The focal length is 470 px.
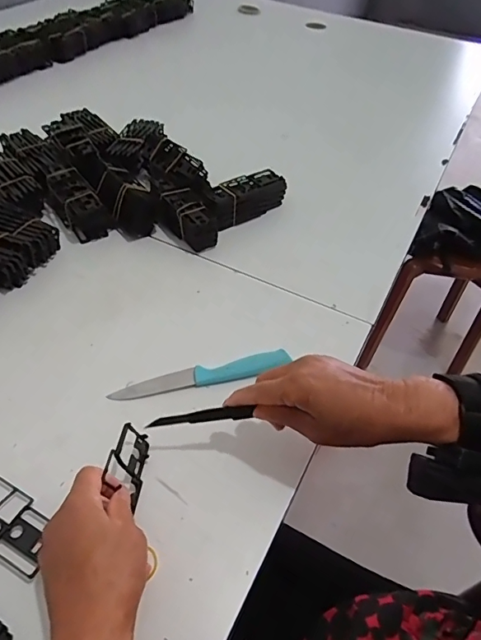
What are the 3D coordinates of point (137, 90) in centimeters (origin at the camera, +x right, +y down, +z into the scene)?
(-27.5, -61.6, 126.1)

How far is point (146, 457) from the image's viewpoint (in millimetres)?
410

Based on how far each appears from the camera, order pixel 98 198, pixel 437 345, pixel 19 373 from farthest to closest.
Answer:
1. pixel 437 345
2. pixel 98 198
3. pixel 19 373

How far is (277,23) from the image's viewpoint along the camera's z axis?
1.440 meters

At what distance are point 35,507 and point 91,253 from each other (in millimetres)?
335

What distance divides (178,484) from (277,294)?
0.871 feet

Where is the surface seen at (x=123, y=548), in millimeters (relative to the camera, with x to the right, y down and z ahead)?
(-74, 144, 297)

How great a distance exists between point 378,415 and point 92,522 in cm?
21.0

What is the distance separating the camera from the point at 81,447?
0.424m

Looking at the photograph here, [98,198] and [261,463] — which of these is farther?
[98,198]

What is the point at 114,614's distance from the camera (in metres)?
0.260

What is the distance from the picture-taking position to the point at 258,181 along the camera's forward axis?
2.225ft

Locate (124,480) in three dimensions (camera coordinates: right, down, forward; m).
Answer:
(-0.097, 0.134, 0.392)

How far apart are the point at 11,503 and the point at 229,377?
21.7cm

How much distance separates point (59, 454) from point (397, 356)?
1.290 m

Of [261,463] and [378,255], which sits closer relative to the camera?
[261,463]

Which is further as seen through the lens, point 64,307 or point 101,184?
point 101,184

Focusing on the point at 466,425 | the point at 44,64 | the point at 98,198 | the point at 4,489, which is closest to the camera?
the point at 466,425

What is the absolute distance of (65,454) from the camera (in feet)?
1.366

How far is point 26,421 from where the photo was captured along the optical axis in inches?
17.23

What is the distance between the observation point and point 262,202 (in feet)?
2.206

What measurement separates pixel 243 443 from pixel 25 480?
0.617 feet

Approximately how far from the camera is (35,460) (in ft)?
1.342
